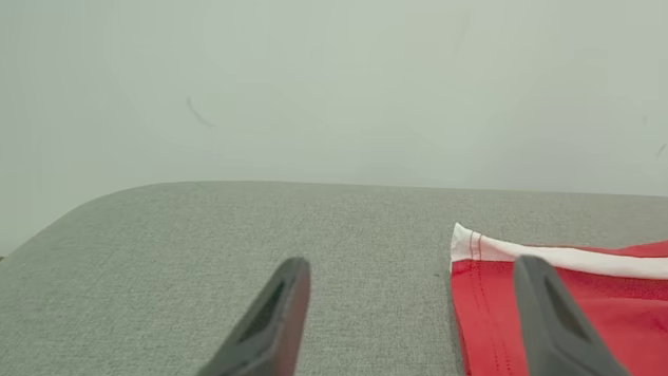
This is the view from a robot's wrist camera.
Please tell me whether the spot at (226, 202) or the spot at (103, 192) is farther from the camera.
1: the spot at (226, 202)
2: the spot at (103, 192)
2
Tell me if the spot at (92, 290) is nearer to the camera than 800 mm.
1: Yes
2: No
1
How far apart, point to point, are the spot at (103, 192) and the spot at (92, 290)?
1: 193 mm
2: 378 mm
2
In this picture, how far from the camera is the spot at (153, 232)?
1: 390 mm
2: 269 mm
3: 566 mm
1
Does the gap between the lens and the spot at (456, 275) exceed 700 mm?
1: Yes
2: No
2
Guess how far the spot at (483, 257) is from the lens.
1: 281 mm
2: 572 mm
1
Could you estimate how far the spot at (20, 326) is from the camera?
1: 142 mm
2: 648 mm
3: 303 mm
3
